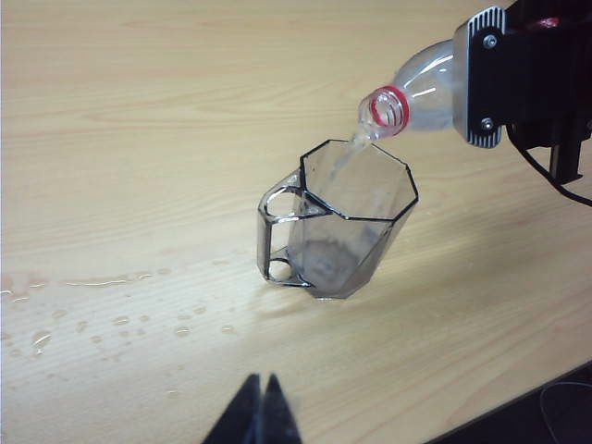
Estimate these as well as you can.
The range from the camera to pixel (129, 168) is 15.3 inches.
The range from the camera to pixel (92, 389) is 10.1 inches.
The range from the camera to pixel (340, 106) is 20.7 inches.
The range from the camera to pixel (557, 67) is 9.6 inches.
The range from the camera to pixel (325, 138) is 18.7 inches.
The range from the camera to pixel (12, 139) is 15.2 inches.
